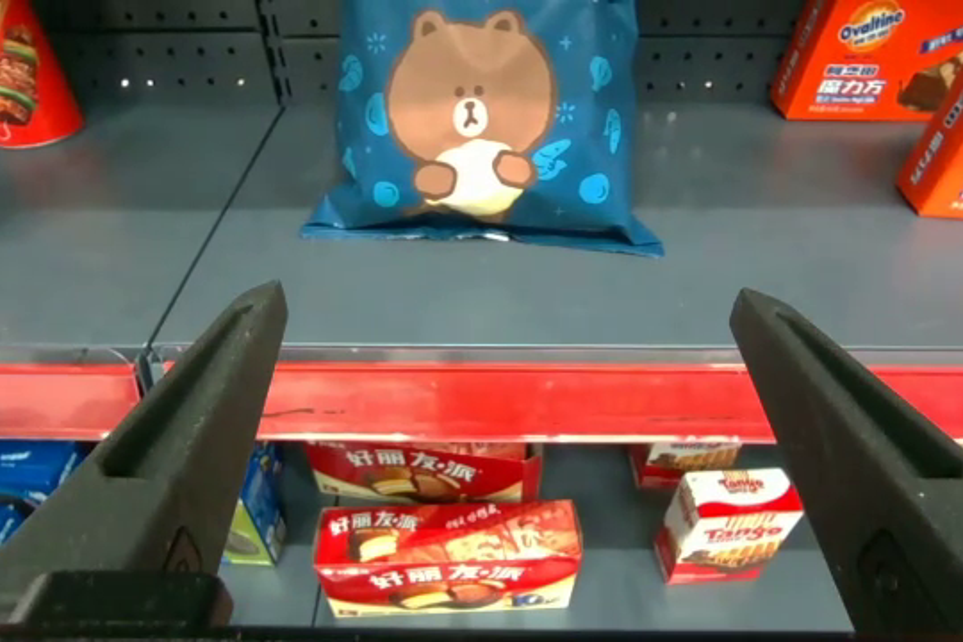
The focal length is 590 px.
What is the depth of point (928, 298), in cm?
29.2
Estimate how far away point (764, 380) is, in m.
0.109
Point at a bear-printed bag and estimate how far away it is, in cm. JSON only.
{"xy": [487, 113], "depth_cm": 26.9}
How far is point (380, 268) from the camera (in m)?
0.308
